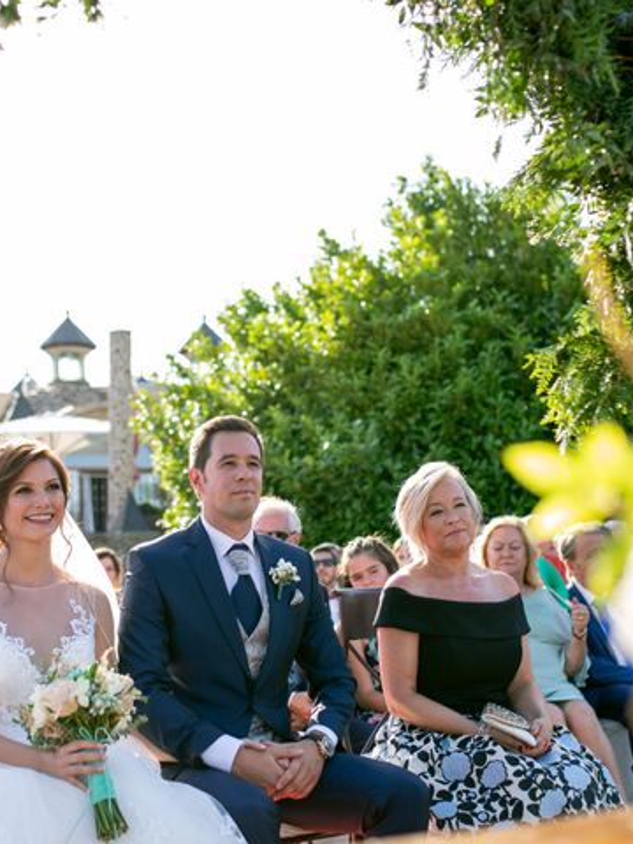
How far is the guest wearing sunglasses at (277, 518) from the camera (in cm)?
774.6
